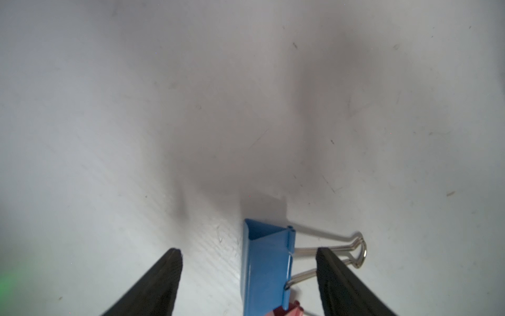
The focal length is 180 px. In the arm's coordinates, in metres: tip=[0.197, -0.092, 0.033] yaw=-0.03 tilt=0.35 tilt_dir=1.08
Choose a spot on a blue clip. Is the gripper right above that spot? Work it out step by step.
Blue clip: pixel (269, 240)
Going straight down, the gripper lands at: (248, 248)
Error right in the image: about 0.013 m
Error up in the image: about 0.001 m
Image right, in the arm's axes = (cos(yaw), sin(yaw)) = (cos(-0.03), sin(-0.03)) = (1.000, -0.030)
Image up, in the arm's axes = (-sin(yaw), cos(yaw)) = (0.030, 1.000)
Move = error right * image right + error up * image up = 0.013 * (1.000, -0.030) + 0.001 * (0.030, 1.000) = (0.013, 0.001) m
Goal = tip + move = (0.197, -0.092) + (0.013, 0.001) = (0.210, -0.091) m
Length of the move = sqrt(0.013^2 + 0.001^2) = 0.013 m
Lined up (within 0.02 m)? 0.013 < 0.02, so yes
